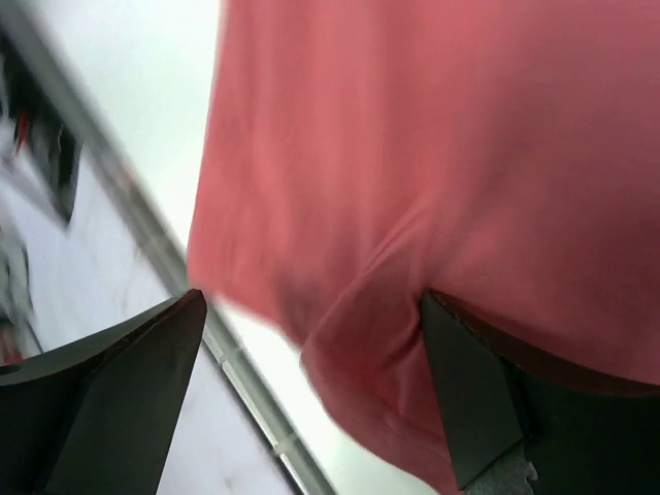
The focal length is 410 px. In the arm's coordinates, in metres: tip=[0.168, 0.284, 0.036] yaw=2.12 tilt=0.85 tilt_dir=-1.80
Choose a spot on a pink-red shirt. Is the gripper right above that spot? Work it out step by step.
Pink-red shirt: at (459, 149)
Spot straight below the gripper: (343, 283)
Offset right in the image ≈ 0.041 m
Offset up in the image ≈ 0.055 m
Image right, in the arm's axes = (cos(yaw), sin(yaw)) = (cos(2.12), sin(2.12)) = (-0.522, 0.853)
Image up, in the arm's axes = (-sin(yaw), cos(yaw)) = (-0.853, -0.522)
Move = offset right · image right + offset up · image up = 0.041 · (-0.522, 0.853) + 0.055 · (-0.853, -0.522) = (-0.068, 0.006) m
Goal = tip + move = (0.168, 0.284) + (-0.068, 0.006) = (0.100, 0.290) m
Distance to move = √((-0.068)² + 0.006²) = 0.068 m
Lined up (within 0.02 m)? 0.068 ≥ 0.02, so no
